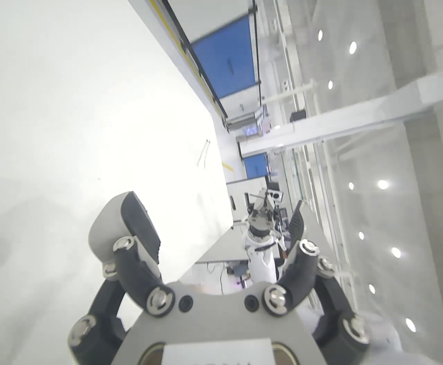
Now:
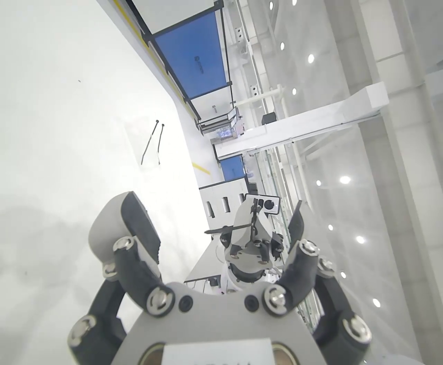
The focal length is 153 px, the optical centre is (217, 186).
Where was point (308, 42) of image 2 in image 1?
[351, 31]
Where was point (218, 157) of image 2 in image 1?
[242, 155]
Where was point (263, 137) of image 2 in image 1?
[290, 136]
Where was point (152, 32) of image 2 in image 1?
[190, 41]
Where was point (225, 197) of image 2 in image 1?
[246, 193]
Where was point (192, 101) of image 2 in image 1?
[221, 100]
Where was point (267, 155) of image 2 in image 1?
[294, 154]
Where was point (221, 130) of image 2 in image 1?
[247, 127]
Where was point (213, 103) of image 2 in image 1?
[240, 102]
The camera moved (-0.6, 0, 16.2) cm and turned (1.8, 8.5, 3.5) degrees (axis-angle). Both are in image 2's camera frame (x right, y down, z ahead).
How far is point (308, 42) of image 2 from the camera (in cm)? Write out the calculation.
Same point in image 1: (351, 31)
Lens distortion: small
Corrected for the turn = (351, 31) rotated by (-1.8, -8.5, -3.5) degrees = (304, 49)
Disparity in y = 49 - 42 = 7 px, too small to triangulate
Depth ≈ 345.4 cm
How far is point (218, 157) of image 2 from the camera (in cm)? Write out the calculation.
Same point in image 1: (242, 155)
Lens distortion: small
Corrected for the turn = (242, 155) rotated by (-1.8, -8.5, -3.5) degrees = (217, 160)
Disparity in y = 160 - 157 = 3 px, too small to triangulate
Depth ≈ 367.4 cm
